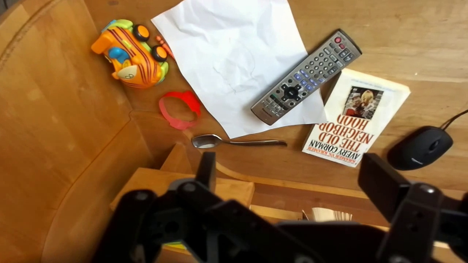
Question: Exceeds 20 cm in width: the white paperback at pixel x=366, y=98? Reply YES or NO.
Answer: NO

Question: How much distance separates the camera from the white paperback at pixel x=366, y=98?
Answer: 41.6 cm

